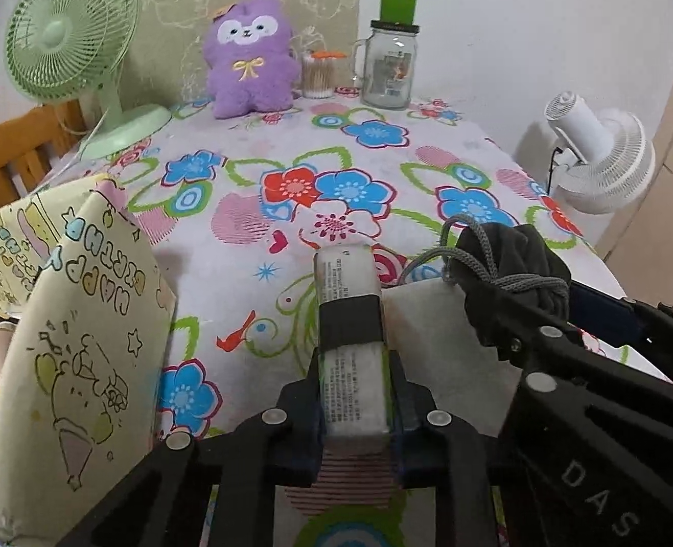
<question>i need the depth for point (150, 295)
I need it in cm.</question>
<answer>Approximately 14.4 centimetres.</answer>
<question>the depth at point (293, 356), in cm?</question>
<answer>Close to 16.5 centimetres.</answer>
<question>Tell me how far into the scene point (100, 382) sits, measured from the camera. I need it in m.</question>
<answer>Approximately 0.090 metres.</answer>
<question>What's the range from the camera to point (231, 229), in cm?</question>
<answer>I'd estimate 23.2 centimetres.</answer>
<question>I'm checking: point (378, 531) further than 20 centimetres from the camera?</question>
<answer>no</answer>
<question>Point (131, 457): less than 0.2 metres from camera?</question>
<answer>yes</answer>
